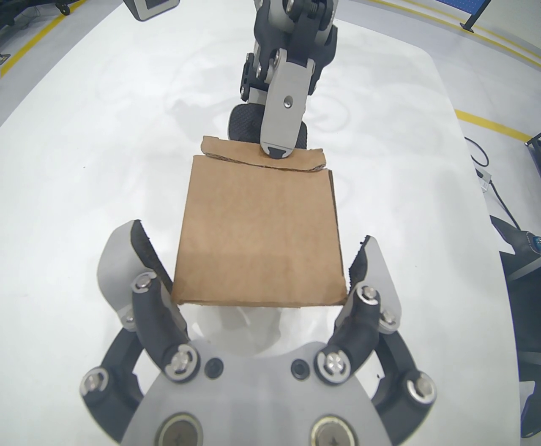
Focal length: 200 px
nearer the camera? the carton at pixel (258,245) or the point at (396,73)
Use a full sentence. Measured from the camera, the closer of the carton at pixel (258,245) and the point at (396,73) is the carton at pixel (258,245).
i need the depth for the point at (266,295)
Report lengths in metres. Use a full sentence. The point at (266,295) is at a depth of 0.088 metres.
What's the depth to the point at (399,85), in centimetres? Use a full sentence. Relative to the camera, the point at (399,85) sits at a depth of 31.1 centimetres.
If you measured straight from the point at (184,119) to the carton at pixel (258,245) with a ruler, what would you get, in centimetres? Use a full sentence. The direct distance between the point at (184,119) and the carton at pixel (258,245) works out to 20.3 centimetres.
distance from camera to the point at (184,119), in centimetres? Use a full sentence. The point at (184,119) lies at roughly 22.7 centimetres from the camera.
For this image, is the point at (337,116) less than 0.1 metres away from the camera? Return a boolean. false
